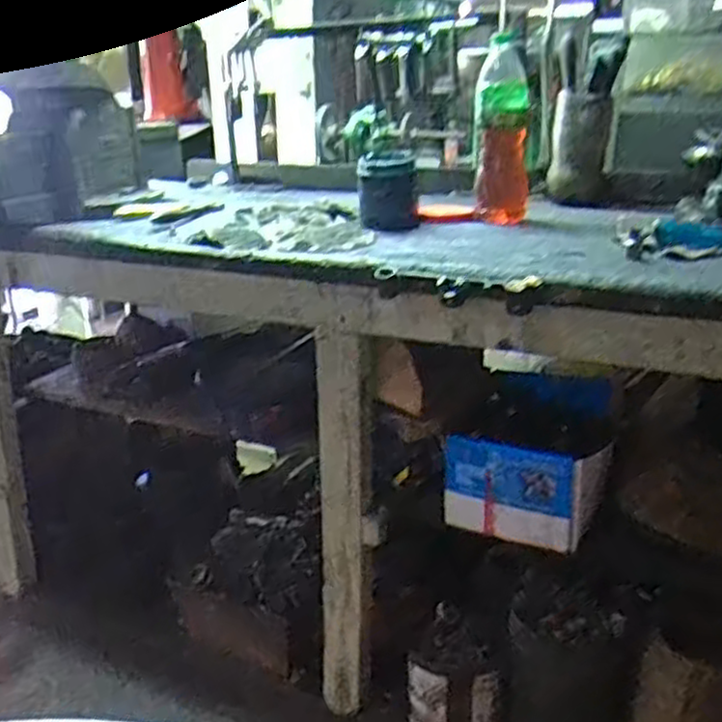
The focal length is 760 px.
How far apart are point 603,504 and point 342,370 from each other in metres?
0.411

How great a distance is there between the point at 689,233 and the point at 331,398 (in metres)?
0.534

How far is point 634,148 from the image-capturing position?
1.379 metres

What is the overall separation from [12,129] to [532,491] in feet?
3.159

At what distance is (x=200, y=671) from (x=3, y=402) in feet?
2.031

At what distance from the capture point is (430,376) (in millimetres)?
1083

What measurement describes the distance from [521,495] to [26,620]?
1.103m

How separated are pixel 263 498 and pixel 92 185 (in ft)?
2.313

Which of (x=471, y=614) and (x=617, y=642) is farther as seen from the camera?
(x=471, y=614)

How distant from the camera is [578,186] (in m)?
1.285

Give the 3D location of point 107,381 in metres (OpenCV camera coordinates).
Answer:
(-0.513, 0.042, 1.537)

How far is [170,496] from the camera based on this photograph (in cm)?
160.4

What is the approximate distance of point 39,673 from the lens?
150.2 cm

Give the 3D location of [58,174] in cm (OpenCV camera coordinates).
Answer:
(-49.6, -30.6, 124.4)

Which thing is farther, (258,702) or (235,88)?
(235,88)

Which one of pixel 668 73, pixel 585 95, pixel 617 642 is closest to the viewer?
pixel 617 642

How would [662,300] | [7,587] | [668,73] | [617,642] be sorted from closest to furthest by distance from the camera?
[662,300]
[617,642]
[668,73]
[7,587]

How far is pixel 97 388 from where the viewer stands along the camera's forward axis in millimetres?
1543

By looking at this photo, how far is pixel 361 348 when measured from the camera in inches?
40.92

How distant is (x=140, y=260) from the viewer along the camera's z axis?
1.161 meters

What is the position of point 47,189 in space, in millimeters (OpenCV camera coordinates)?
(-509, -278, 1233)

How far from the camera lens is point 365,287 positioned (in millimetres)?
977
